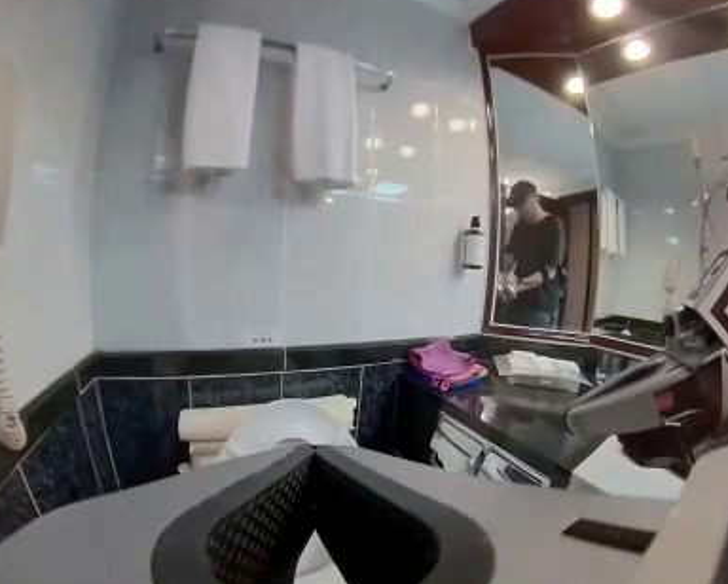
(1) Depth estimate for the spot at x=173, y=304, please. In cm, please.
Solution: It's 55.1 cm away.
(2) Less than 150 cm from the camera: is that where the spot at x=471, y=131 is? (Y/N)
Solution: Y
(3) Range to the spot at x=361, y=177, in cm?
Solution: About 74.1 cm from the camera.
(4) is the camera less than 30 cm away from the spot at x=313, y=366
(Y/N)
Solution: N
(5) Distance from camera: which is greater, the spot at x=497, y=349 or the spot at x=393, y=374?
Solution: The spot at x=497, y=349 is deeper.
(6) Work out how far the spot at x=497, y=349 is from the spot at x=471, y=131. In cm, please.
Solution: The distance is about 76.1 cm.
